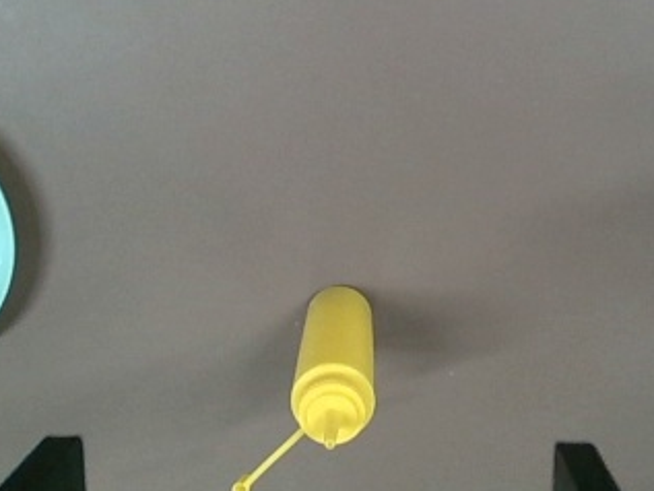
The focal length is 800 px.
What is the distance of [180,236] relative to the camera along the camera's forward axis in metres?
0.587

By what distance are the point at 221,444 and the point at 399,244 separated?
210 mm

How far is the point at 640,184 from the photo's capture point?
0.553m

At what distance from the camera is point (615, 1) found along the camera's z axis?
1.694 feet

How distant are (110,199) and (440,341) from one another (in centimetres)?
26.2

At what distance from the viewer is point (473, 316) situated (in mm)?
591

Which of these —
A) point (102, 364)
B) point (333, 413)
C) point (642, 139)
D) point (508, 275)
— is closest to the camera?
point (333, 413)

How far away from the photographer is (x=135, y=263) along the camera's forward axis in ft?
1.951

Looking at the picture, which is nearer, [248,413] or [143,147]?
[143,147]

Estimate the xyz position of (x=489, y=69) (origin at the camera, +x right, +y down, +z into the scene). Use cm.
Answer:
(11.2, -12.1, 53.5)

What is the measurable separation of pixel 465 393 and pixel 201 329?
0.668 feet

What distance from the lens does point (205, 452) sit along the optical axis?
0.639 metres

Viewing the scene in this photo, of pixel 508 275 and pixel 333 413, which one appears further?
pixel 508 275

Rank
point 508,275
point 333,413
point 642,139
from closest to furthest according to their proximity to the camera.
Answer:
point 333,413 → point 642,139 → point 508,275

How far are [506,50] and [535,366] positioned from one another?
236mm

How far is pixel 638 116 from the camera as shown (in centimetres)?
53.9

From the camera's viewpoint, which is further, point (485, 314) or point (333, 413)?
point (485, 314)

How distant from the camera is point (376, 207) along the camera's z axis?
22.46 inches

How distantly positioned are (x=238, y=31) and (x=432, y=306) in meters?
0.241

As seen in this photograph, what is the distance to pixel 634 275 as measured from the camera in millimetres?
574

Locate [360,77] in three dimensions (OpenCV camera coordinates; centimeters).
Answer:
(2.3, -11.6, 54.3)

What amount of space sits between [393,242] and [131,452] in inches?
10.37

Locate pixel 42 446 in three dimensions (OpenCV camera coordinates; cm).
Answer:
(-5.3, 3.7, 15.6)
